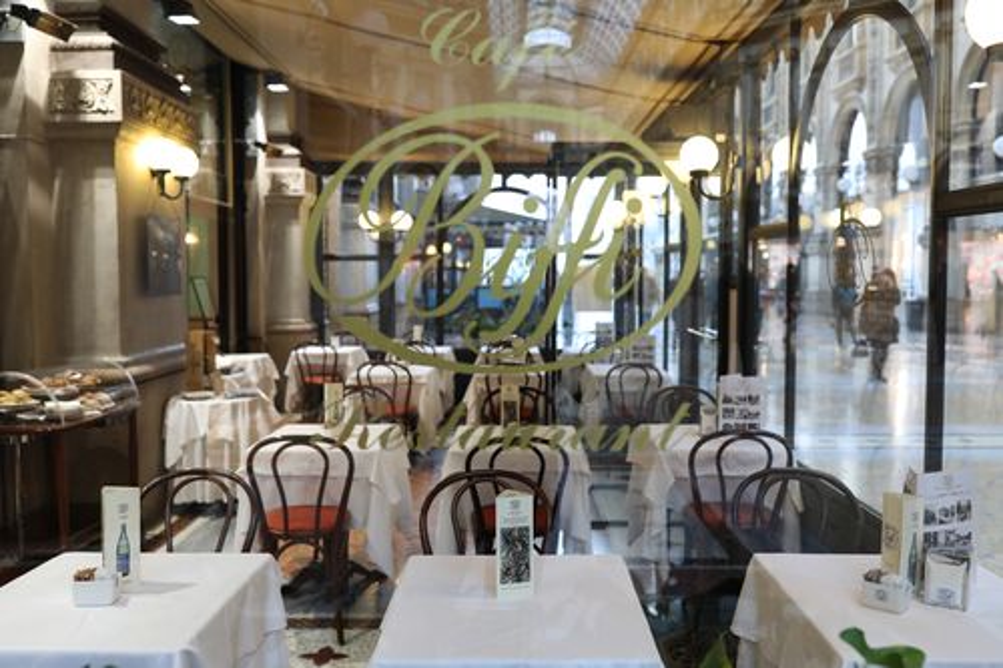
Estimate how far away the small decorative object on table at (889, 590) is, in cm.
234.8
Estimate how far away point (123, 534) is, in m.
2.449
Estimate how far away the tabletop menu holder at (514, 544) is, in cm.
241.8
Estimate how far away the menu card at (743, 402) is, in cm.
429.7
